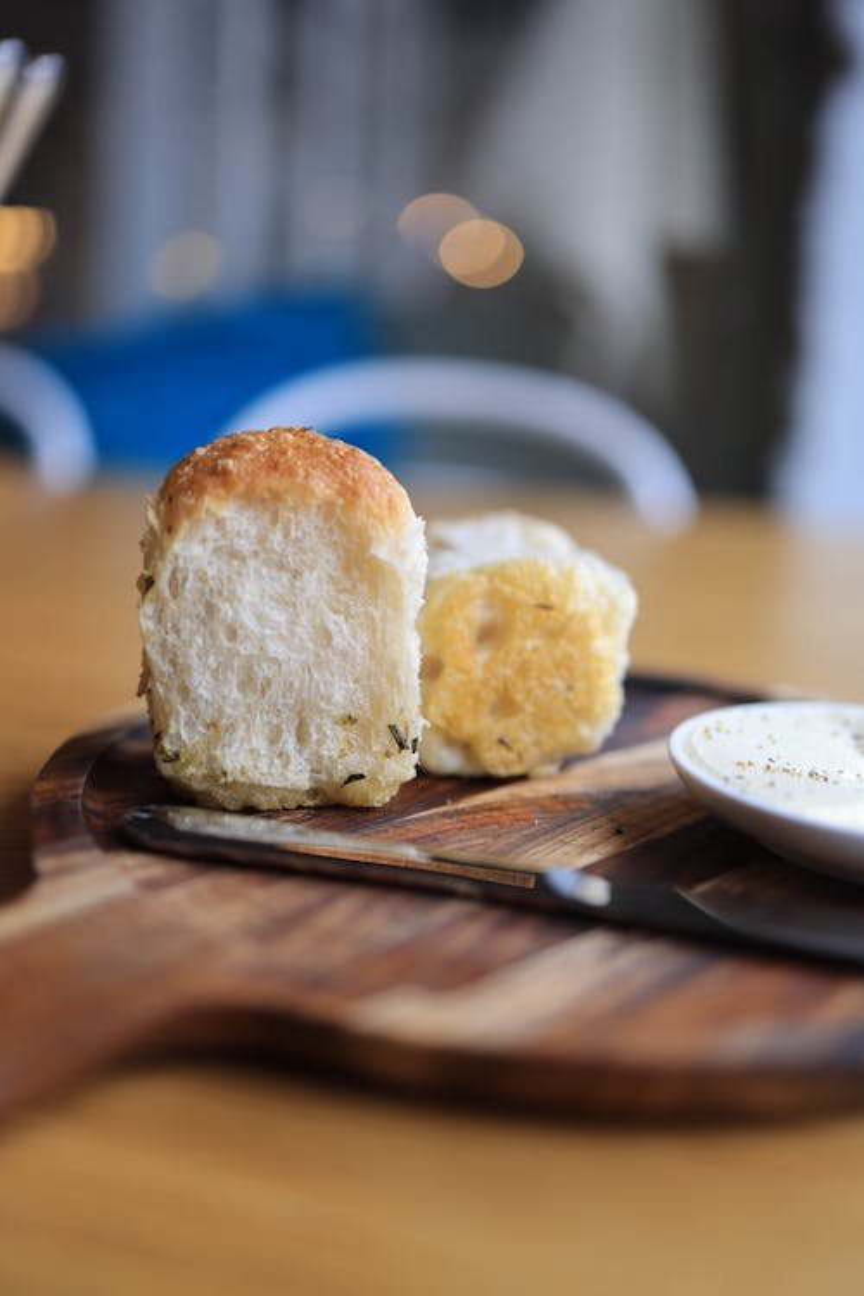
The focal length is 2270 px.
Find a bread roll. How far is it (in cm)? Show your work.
Position in the image: (282, 624)
Edge pixels: (275, 427), (289, 804)
Size in the image = √((289 − 275)² + (804 − 427)²) = 377 px
Actual size ≈ 8.3 cm
Distance = focal length × actual size / size in the image = 2270 × 8.3 / 377 = 50.0 cm
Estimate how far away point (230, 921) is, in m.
0.429
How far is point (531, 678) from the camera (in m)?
0.539
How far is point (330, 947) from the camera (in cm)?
42.1
